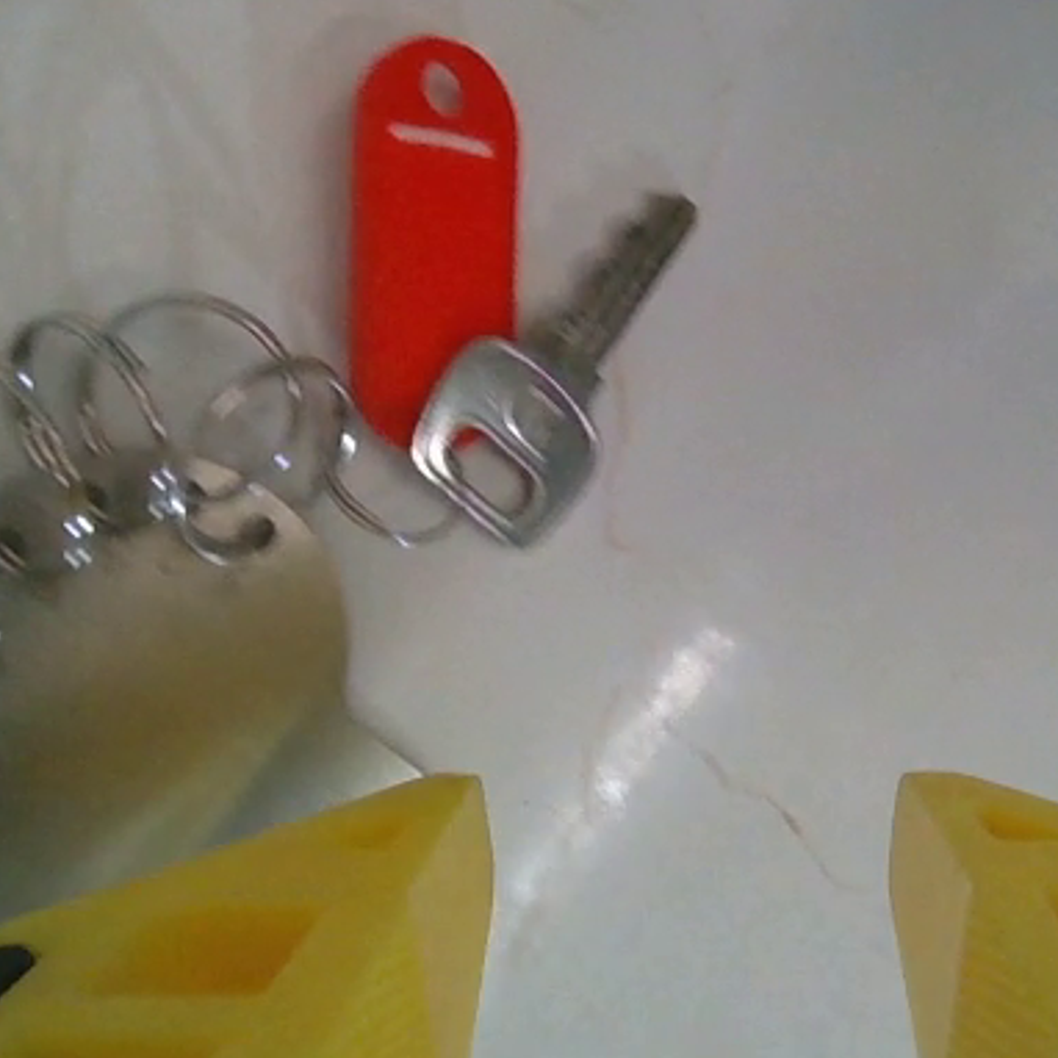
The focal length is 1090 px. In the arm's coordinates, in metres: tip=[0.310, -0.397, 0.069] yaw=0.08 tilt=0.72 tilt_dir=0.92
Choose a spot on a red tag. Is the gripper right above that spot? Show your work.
Red tag: pixel (436, 220)
Going straight down, the gripper lands at: (500, 730)
Gap right in the picture ~ -0.011 m
Gap up in the picture ~ 0.060 m
Picture right, in the arm's axes = (cos(yaw), sin(yaw)) = (cos(0.08), sin(0.08)) = (0.997, 0.080)
Picture up, in the arm's axes = (-sin(yaw), cos(yaw)) = (-0.080, 0.997)
Move = gap right * picture right + gap up * picture up = -0.011 * (0.997, 0.080) + 0.060 * (-0.080, 0.997) = (-0.016, 0.059) m
Target = tip + move = (0.310, -0.397) + (-0.016, 0.059) = (0.294, -0.338) m
Length of the move = sqrt((-0.016)**2 + 0.059**2) = 0.061 m
Lined up (within 0.02 m)? 0.061 >= 0.02, so no
